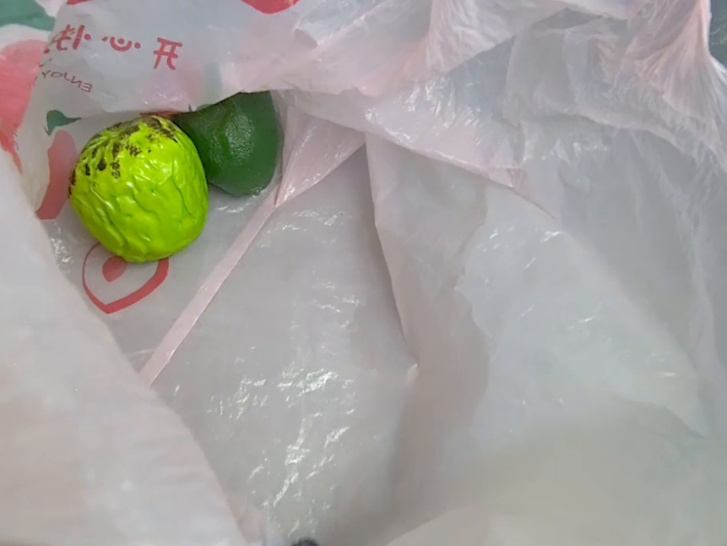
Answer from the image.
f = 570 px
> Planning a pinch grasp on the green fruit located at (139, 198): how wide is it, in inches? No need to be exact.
Around 3 in.
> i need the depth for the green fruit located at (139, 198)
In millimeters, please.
Around 283 mm.
